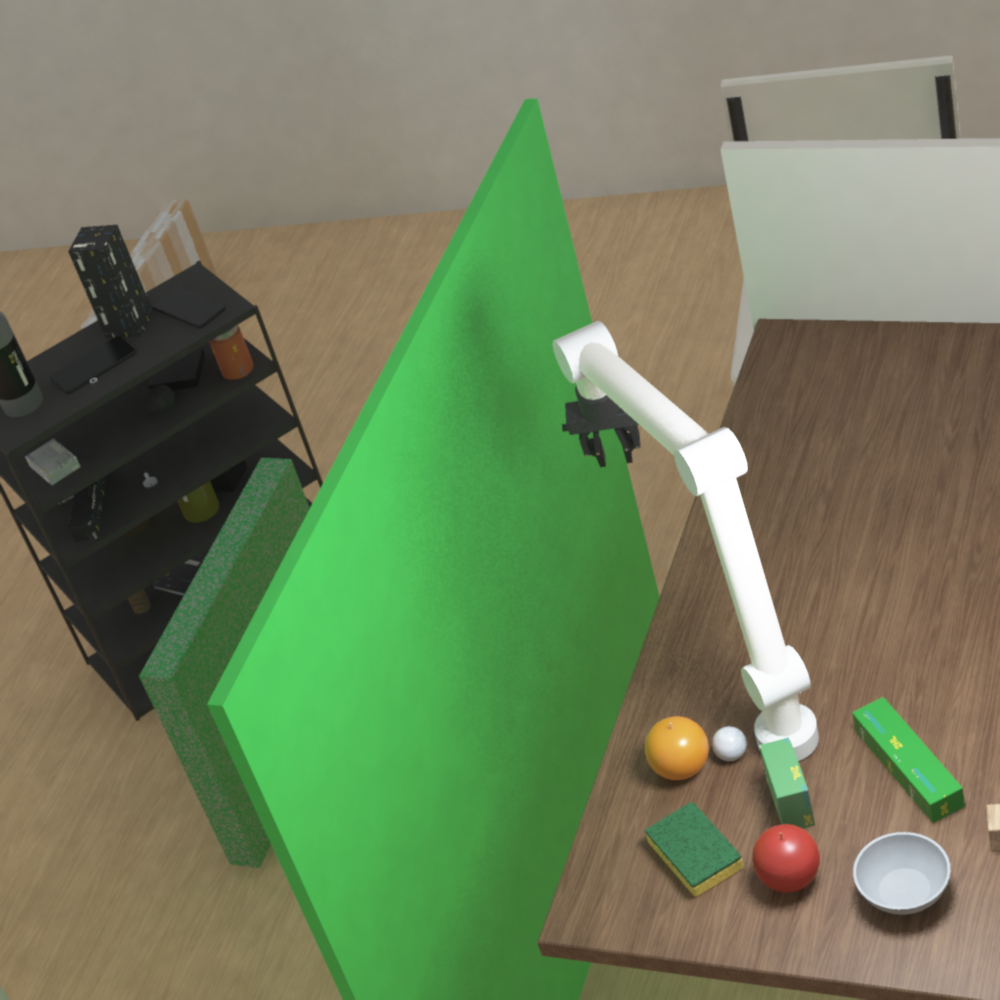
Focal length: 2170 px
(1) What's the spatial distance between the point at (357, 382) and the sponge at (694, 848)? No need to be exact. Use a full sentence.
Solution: The 3D distance between the point at (357, 382) and the sponge at (694, 848) comes to 2.6 m.
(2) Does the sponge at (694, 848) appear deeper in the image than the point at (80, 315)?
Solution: No
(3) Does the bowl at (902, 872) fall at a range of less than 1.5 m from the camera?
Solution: No
